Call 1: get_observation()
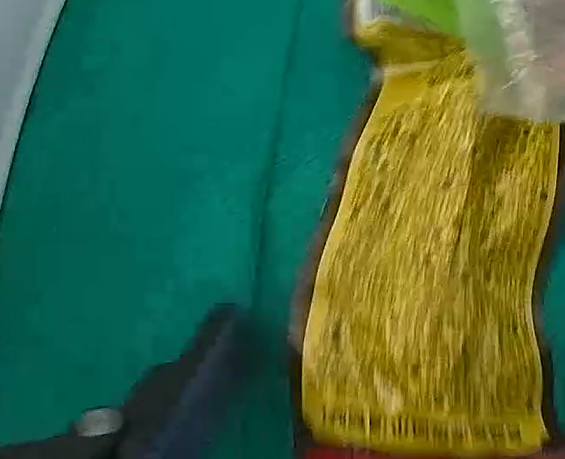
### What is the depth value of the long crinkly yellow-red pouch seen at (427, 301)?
around 4.1 inches

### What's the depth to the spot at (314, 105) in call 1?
around 5.6 inches

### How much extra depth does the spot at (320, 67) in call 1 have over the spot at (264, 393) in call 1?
around 1.0 inches

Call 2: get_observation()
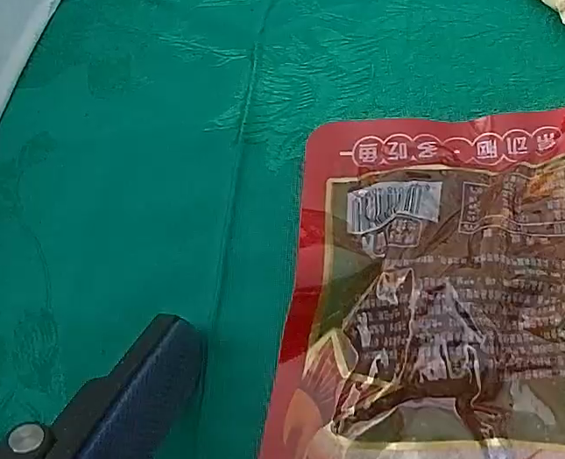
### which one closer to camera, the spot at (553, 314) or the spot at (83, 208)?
the spot at (553, 314)

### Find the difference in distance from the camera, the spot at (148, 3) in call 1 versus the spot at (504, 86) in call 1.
around 2.8 inches

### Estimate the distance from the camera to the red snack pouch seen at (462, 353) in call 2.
around 3.7 inches

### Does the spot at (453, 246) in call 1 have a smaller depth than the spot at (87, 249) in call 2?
yes

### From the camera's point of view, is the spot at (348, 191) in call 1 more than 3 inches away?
yes

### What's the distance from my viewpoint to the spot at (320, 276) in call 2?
around 4.5 inches

